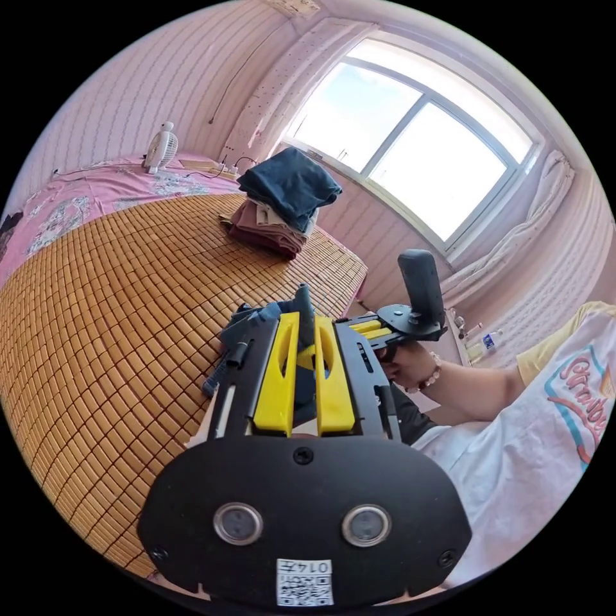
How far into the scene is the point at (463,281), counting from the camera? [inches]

48 inches

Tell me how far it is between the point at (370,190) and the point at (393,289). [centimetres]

98 centimetres

